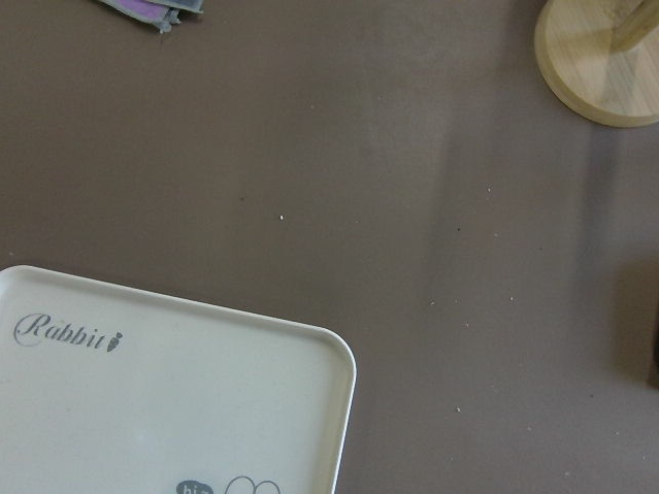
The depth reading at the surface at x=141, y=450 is 368 mm.
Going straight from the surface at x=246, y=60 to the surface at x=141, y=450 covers 337 mm.
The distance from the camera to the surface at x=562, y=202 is 403 mm.
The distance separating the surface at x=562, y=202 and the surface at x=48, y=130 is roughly 447 mm.
